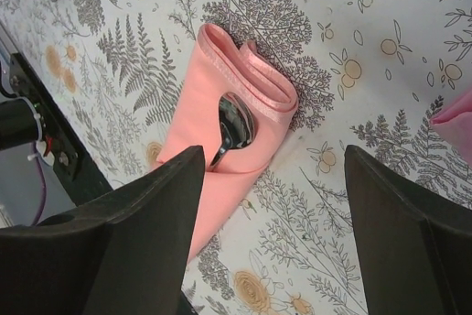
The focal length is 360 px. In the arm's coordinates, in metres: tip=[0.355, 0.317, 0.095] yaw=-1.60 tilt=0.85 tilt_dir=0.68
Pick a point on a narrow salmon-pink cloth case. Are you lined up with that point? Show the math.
Narrow salmon-pink cloth case: at (219, 69)
Where the gripper would land if lowered straight down: (354, 112)
Offset right in the image: about -0.083 m
Offset up in the image: about 0.021 m
Image right, in the arm's axes = (cos(yaw), sin(yaw)) = (cos(-1.60), sin(-1.60)) = (-0.029, -1.000)
Image up, in the arm's axes = (-sin(yaw), cos(yaw)) = (1.000, -0.029)
Move = offset right * image right + offset up * image up = -0.083 * (-0.029, -1.000) + 0.021 * (1.000, -0.029) = (0.023, 0.082) m
New position = tip + move = (0.355, 0.317) + (0.023, 0.082) = (0.378, 0.399) m
Distance to move = sqrt(0.023^2 + 0.082^2) = 0.085 m
Lined up (within 0.02 m)? 0.085 >= 0.02, so no
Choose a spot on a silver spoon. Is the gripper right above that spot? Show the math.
Silver spoon: at (236, 119)
Where the gripper would land if lowered straight down: (354, 112)
Offset right in the image: about -0.077 m
Offset up in the image: about -0.013 m
Image right, in the arm's axes = (cos(yaw), sin(yaw)) = (cos(-1.60), sin(-1.60)) = (-0.029, -1.000)
Image up, in the arm's axes = (-sin(yaw), cos(yaw)) = (1.000, -0.029)
Move = offset right * image right + offset up * image up = -0.077 * (-0.029, -1.000) + (-0.013) * (1.000, -0.029) = (-0.011, 0.077) m
New position = tip + move = (0.355, 0.317) + (-0.011, 0.077) = (0.344, 0.394) m
Distance to move = sqrt((-0.011)^2 + 0.077^2) = 0.078 m
Lined up (within 0.02 m)? 0.078 >= 0.02, so no
